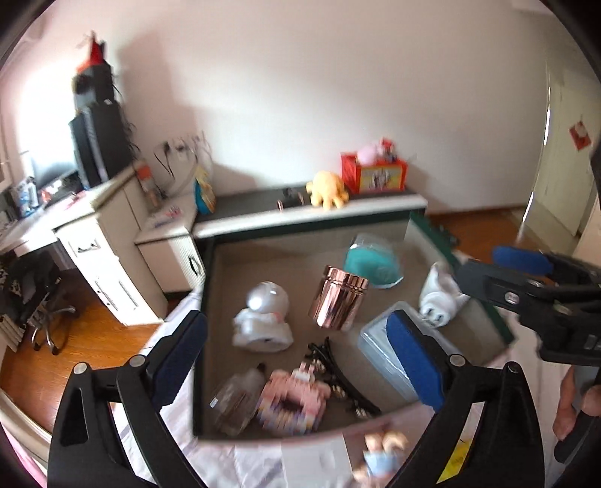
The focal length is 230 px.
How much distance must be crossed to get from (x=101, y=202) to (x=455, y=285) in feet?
3.51

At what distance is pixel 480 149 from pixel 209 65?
6.632 ft

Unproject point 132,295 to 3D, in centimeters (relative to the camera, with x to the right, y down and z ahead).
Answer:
(-77.5, 23.2, 88.8)

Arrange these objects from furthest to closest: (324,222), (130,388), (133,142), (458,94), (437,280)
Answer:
1. (458,94)
2. (133,142)
3. (324,222)
4. (437,280)
5. (130,388)

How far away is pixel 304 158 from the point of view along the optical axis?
4.000ft

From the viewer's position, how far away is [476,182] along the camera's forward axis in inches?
59.64

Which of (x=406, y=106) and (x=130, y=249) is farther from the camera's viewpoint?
(x=406, y=106)

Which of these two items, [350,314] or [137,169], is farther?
[137,169]

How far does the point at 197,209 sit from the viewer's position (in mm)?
1081

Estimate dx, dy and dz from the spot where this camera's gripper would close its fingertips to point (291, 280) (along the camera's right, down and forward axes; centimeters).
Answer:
(-0.4, 0.7, 15.4)

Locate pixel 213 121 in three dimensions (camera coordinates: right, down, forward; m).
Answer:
(-0.418, -0.642, 1.004)

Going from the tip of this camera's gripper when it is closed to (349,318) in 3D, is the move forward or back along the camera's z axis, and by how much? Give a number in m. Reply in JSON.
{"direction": "forward", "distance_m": 0.077}

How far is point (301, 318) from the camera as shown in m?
0.24

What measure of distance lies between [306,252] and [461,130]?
5.722ft

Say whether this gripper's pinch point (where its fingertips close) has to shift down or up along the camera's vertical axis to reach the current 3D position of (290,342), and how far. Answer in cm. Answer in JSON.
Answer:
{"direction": "down", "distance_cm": 5.5}

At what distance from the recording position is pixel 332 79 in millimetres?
970

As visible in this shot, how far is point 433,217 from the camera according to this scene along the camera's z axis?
1.66 m

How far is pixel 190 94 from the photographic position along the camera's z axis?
0.89m

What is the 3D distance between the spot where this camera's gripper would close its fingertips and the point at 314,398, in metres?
0.08

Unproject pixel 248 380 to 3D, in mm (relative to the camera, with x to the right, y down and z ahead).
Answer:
(-38, 108, 164)

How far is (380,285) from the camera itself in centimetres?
26.0

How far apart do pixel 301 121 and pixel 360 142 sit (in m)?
0.37

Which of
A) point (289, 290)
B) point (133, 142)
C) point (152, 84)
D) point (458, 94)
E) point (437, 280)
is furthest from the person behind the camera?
point (458, 94)

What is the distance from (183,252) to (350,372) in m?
0.98

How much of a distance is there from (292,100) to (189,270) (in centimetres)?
100.2

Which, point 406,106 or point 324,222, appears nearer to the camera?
point 324,222

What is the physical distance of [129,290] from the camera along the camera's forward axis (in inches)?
34.08
